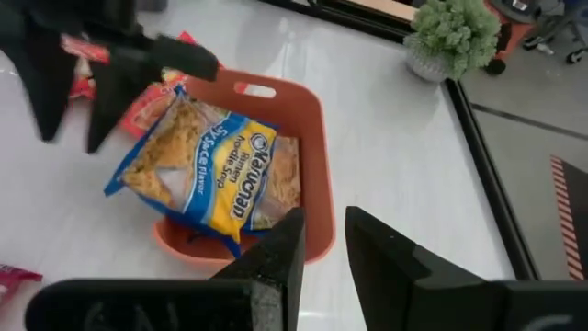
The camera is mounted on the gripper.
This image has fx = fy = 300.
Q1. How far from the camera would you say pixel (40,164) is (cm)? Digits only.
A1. 28.3

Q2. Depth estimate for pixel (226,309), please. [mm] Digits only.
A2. 35

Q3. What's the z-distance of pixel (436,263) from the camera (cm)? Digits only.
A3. 6.4

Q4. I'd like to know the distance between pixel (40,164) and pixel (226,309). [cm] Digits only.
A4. 34.3

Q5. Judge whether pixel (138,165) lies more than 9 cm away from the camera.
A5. Yep.

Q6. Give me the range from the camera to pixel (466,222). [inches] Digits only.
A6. 15.6

